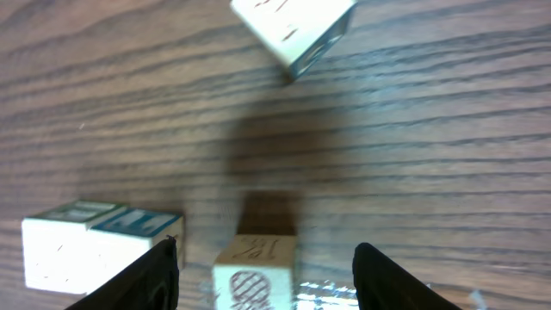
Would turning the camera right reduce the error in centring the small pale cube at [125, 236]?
No.
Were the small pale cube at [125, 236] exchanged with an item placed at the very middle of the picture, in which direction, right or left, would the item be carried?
Left.
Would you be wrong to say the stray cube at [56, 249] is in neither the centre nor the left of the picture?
Yes.
